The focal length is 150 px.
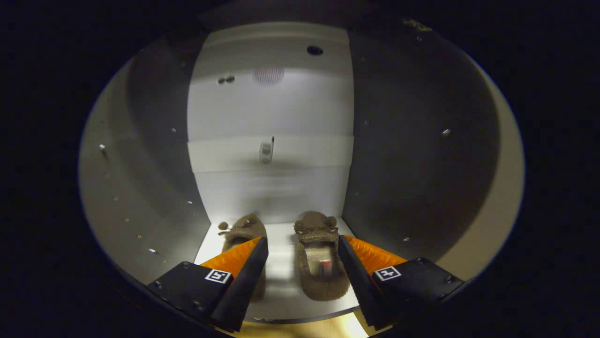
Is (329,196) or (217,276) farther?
(329,196)

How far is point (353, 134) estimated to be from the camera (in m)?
0.300

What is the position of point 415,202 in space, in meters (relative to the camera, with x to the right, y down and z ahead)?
(0.135, 0.038, 0.147)

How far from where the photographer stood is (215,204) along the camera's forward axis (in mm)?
317

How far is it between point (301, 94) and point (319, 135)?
102 mm

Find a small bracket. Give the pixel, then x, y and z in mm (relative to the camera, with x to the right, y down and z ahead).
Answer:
(266, 151), at (-73, -53, 290)

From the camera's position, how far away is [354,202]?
1.024ft

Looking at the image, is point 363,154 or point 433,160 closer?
point 433,160

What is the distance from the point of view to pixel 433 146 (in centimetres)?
11.6

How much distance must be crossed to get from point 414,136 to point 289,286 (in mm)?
299

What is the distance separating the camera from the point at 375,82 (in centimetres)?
18.8

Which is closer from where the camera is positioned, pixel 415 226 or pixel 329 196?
pixel 415 226

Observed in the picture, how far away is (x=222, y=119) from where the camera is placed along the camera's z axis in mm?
250

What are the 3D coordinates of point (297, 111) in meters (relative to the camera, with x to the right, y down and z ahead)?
(-0.012, -0.138, 0.268)

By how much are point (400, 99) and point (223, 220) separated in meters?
0.457

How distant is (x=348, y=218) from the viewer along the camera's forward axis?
13.24 inches

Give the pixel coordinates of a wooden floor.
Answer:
[300, 328]

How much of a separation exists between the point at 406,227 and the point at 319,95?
295 millimetres

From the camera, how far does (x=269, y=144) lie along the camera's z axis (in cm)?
28.5

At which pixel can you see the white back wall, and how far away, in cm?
[269, 117], 26.5 cm
